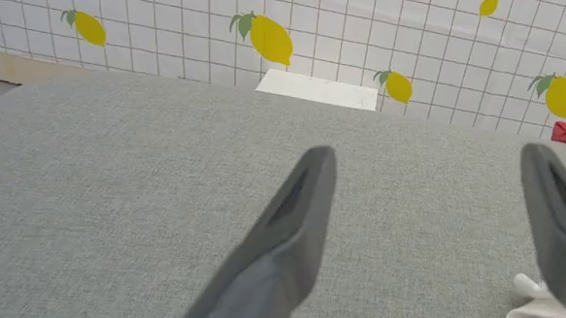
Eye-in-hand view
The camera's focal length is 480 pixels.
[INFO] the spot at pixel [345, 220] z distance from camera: 11.3 in
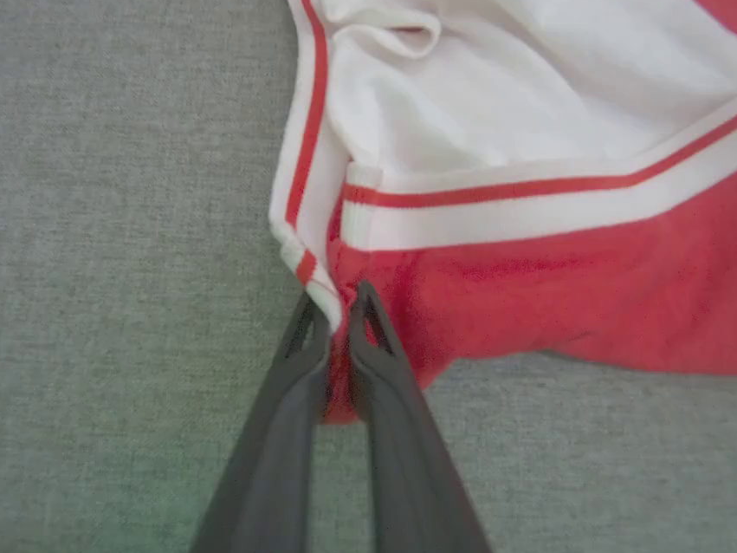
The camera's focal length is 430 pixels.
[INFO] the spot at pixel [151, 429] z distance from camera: 3.9 in
